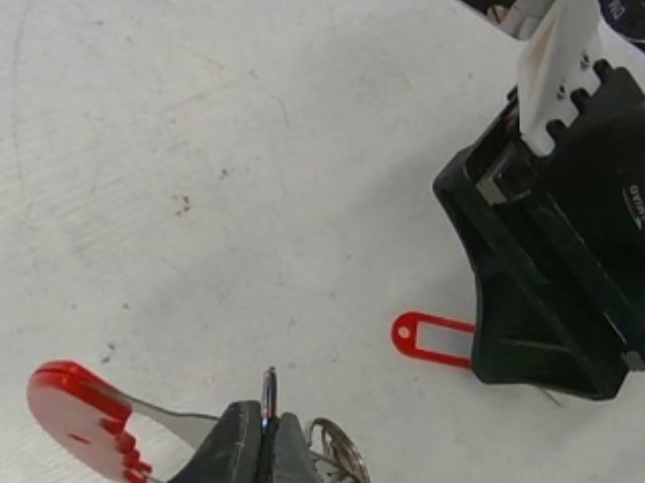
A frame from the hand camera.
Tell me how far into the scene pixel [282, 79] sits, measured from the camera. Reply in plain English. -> The z-distance from the camera to pixel [282, 79] is 0.416 m.
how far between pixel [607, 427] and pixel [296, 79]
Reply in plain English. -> The segment joining pixel [607, 427] and pixel [296, 79] has a length of 0.231 m.
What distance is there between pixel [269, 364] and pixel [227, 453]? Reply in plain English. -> A straight line from pixel [269, 364] to pixel [227, 453] would be 0.249 m long.
